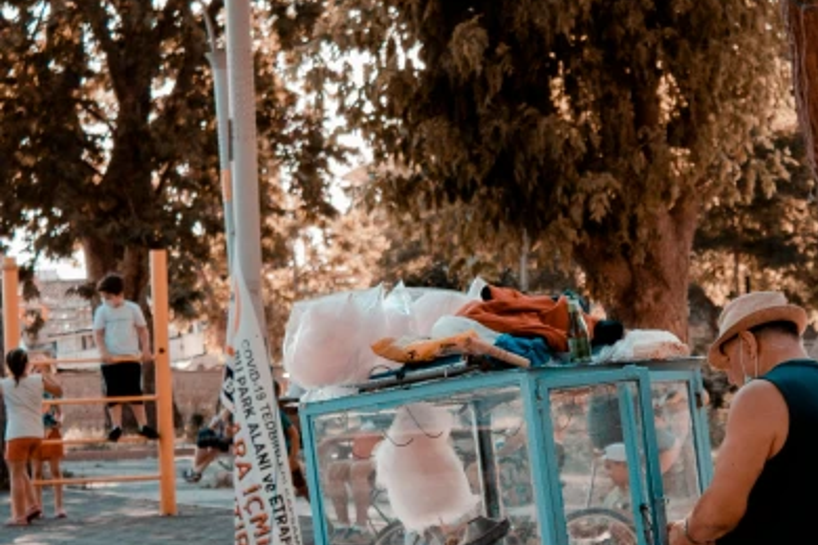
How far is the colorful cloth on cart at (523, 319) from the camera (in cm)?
590.2
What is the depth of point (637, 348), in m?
6.125
